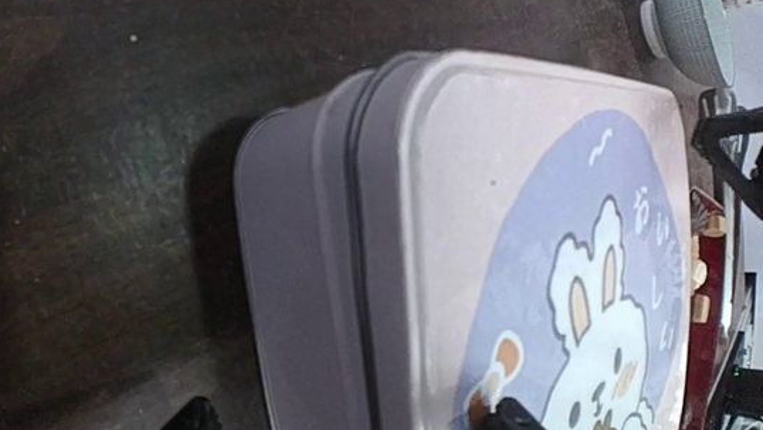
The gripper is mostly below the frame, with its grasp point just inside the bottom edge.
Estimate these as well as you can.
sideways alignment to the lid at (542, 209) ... right by 4cm
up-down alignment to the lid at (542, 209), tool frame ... up by 4cm
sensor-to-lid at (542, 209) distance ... 10cm
